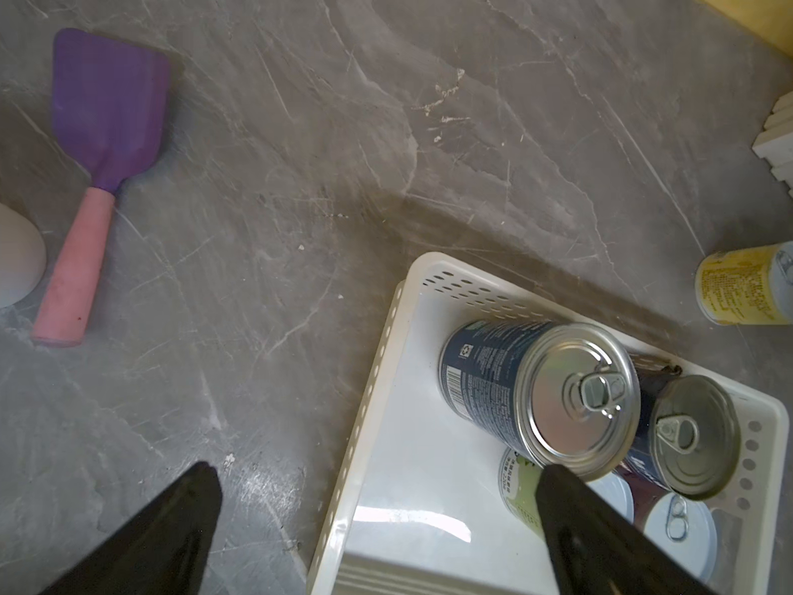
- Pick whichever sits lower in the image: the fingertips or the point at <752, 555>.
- The point at <752, 555>.
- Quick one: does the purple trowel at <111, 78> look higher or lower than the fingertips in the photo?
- Higher.
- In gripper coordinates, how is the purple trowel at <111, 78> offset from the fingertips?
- Left: 18.9 cm, up: 10.7 cm, forward: 21.9 cm.
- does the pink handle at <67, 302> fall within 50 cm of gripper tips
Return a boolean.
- True
